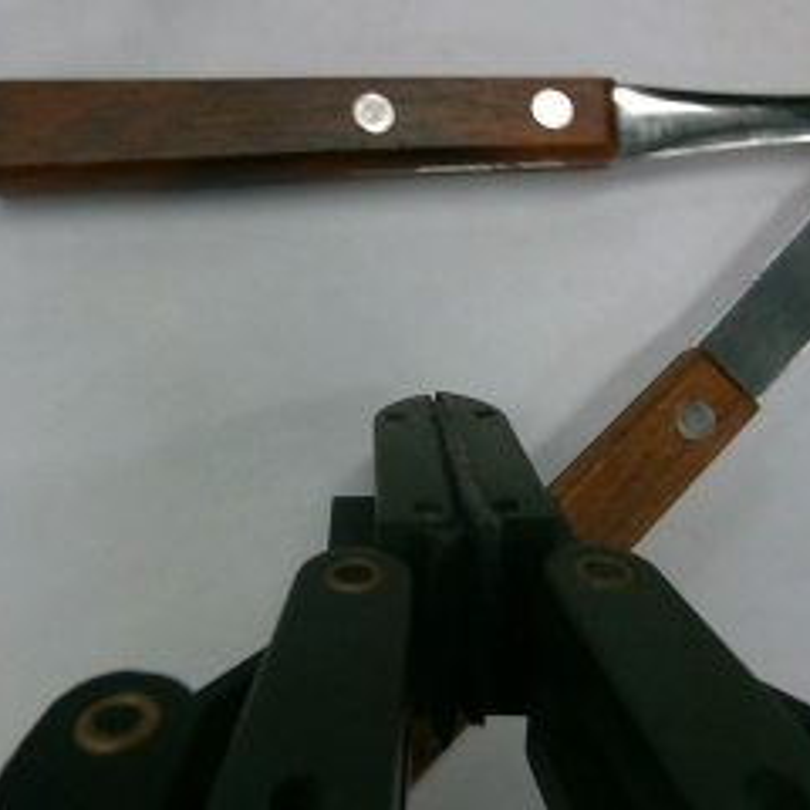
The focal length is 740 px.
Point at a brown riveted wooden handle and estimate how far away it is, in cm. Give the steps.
Position in the image: (59, 136)
Endpoints: (287, 78), (289, 176)
Apparent span = sqrt((289 - 287)**2 + (176 - 78)**2) = 98 px
Actual span ~ 1.4 cm
Distance from the camera = focal length * actual span / apparent span = 740 * 1.4 / 98 = 10.6 cm
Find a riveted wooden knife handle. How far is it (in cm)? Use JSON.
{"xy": [649, 453], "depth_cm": 9.6}
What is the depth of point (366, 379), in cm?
11.5
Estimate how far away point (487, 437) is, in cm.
8.9
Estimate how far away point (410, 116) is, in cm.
11.0
